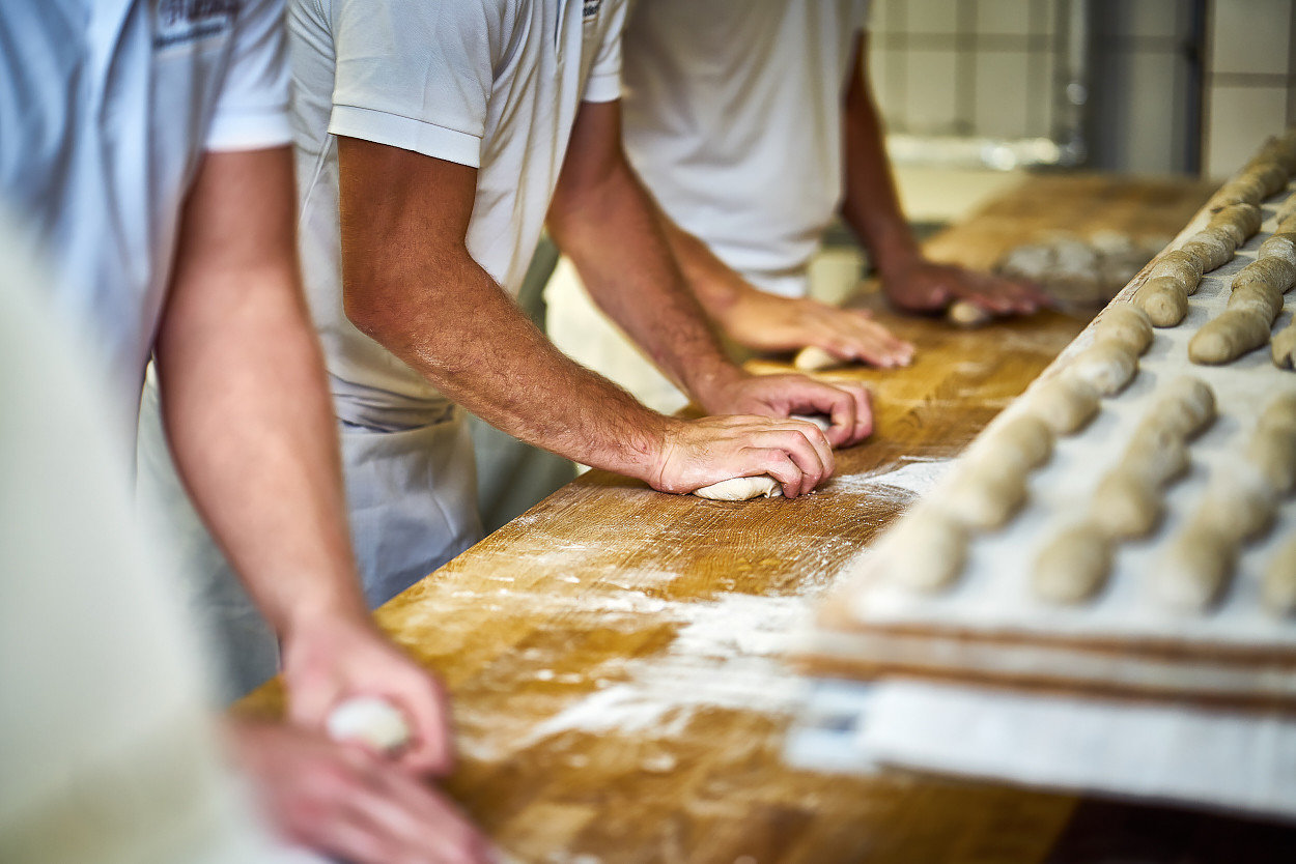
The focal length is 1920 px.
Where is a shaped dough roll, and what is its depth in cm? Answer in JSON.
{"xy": [1072, 565], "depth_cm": 133.9}
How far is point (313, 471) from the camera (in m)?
1.561
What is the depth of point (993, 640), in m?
1.325
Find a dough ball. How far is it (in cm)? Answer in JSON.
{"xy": [926, 551], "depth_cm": 135.8}
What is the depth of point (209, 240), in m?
1.599
